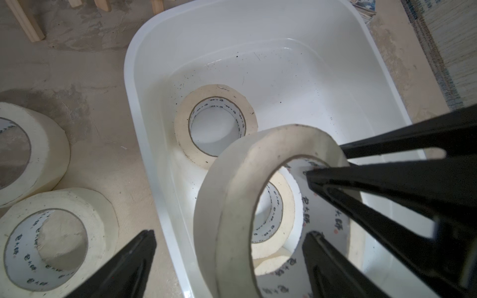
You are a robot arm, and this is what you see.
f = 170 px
> What offset, measured in the gripper's frame, separates the fingertips from the large shallow white plastic tub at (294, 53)? Answer in cm.
11.2 cm to the right / 9.0 cm up / 27.4 cm forward
> Is the tape roll at (48, 160) right of the gripper or left of it?
left
> Along the approach vector, what's the offset from the TCP to the tape roll at (48, 160)? Answer in cm.
10.3 cm
